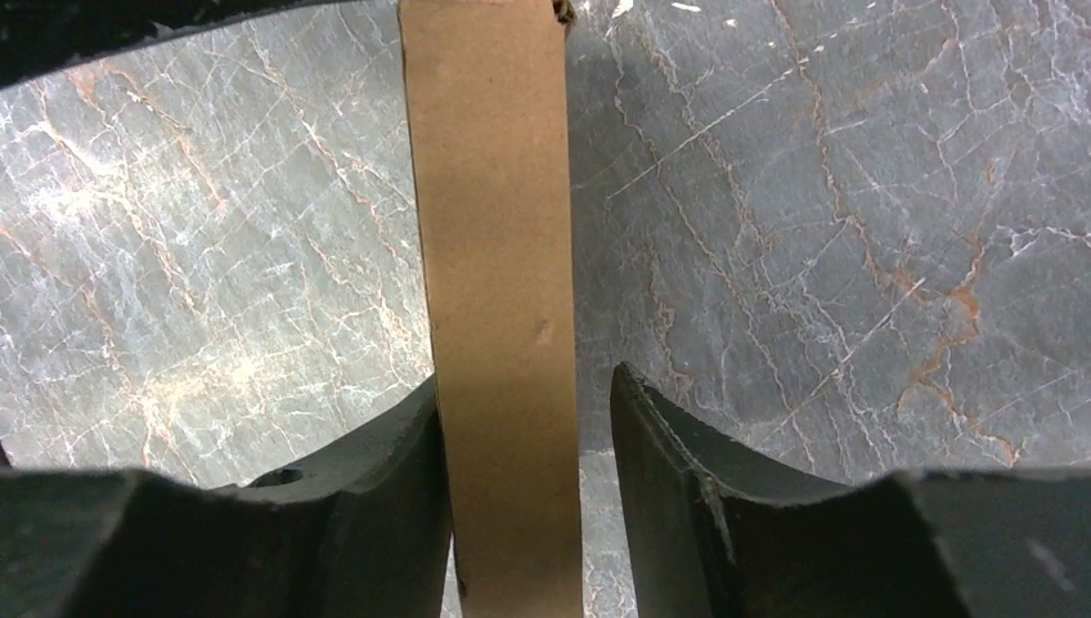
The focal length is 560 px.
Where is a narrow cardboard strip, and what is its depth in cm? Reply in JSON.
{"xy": [483, 48], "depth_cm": 8.4}
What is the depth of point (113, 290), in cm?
22.7
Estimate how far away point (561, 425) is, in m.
0.104
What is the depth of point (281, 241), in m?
0.203
